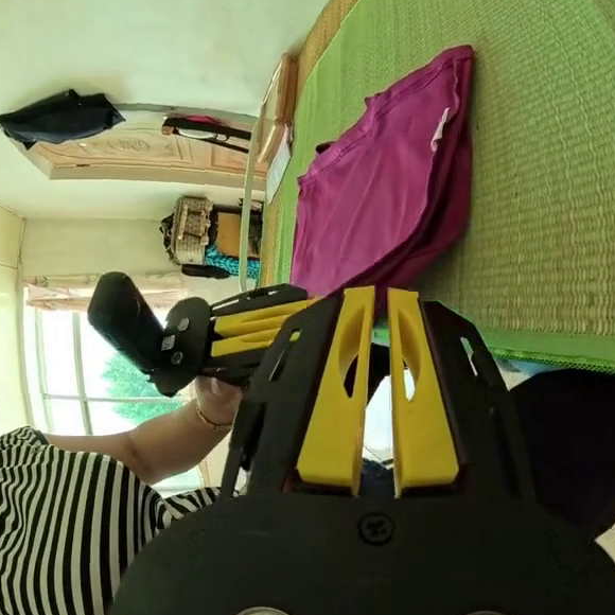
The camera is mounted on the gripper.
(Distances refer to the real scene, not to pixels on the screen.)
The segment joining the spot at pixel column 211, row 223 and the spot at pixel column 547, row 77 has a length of 2.737 m.
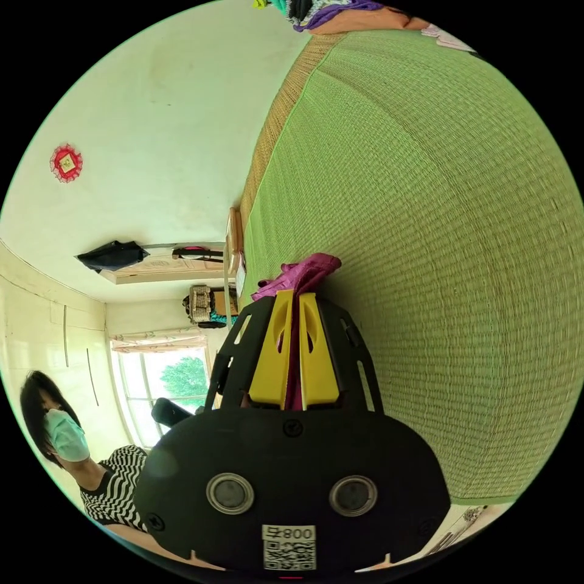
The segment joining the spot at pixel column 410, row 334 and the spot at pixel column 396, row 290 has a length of 0.046 m.
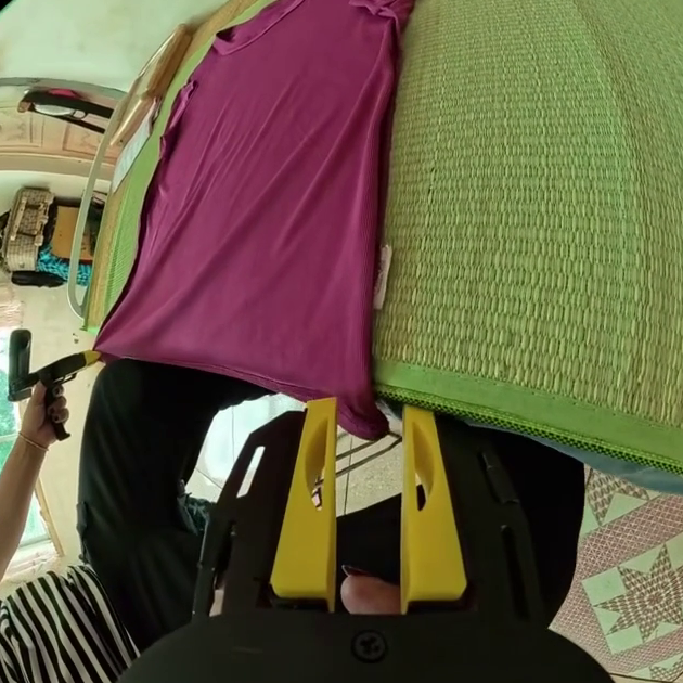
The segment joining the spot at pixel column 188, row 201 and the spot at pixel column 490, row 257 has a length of 0.398 m.
